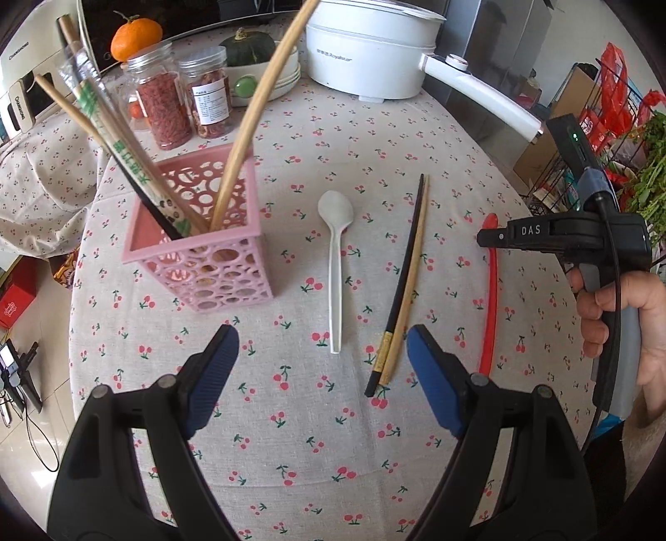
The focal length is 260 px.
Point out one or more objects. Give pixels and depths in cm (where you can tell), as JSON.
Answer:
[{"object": "white plastic spoon", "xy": [336, 258], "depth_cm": 21.9}, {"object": "pink perforated holder", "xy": [200, 249]}, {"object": "red plastic spoon", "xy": [490, 308], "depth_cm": 19.7}, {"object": "white electric pot", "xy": [370, 45], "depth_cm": 25.7}]

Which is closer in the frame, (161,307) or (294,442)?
(294,442)

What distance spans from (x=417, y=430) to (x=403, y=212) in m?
0.20

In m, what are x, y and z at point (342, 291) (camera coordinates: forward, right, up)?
(0.207, 0.017, -0.024)

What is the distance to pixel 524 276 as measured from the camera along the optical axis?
0.727 feet

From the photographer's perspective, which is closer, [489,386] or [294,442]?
[489,386]

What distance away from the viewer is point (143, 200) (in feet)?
0.39

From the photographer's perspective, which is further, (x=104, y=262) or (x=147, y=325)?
(x=104, y=262)

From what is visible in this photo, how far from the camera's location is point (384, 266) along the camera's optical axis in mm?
220

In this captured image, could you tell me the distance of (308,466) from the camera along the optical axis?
0.458ft

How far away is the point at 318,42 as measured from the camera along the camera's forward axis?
287 mm

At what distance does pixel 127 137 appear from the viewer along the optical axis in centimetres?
9.9

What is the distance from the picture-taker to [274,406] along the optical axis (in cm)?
16.1

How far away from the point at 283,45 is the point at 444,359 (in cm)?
16.6

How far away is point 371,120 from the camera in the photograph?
1.081ft

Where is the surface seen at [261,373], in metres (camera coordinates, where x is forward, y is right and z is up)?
(0.172, -0.044, -0.082)

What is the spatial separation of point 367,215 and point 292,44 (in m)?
0.17
